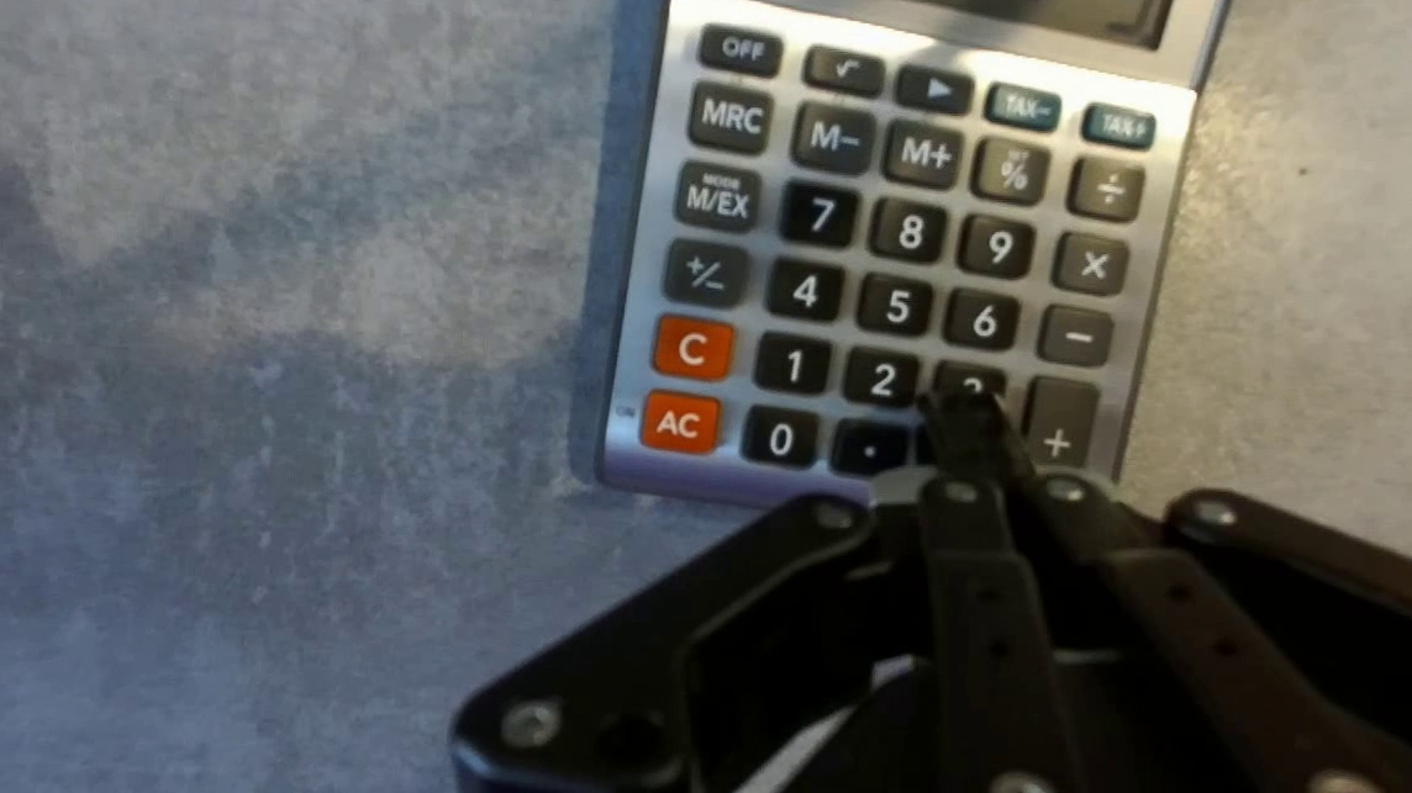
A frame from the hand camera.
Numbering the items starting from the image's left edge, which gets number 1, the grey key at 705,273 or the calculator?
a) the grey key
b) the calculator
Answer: a)
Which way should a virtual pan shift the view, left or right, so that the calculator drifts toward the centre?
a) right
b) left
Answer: a)
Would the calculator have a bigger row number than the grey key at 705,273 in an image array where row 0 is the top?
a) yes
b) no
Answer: b)
